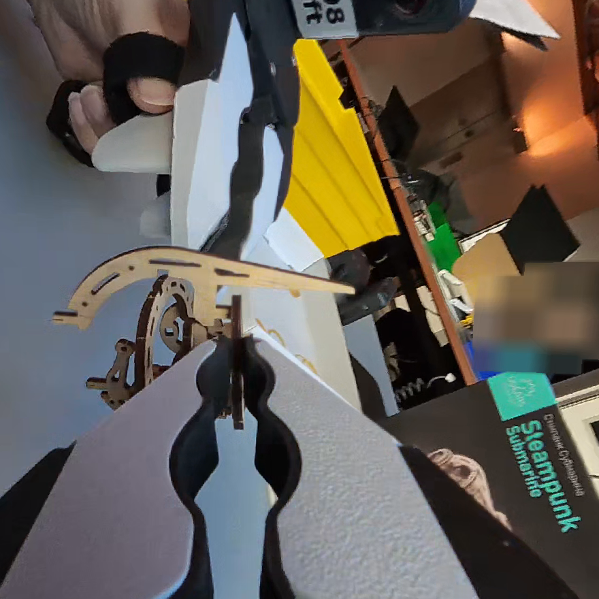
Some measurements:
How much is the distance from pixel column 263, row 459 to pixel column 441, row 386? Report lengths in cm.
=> approximately 192 cm
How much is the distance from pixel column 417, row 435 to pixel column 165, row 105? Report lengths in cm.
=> approximately 35 cm
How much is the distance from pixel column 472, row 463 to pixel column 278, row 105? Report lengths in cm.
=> approximately 31 cm
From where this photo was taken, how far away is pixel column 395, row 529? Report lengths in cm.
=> approximately 8 cm
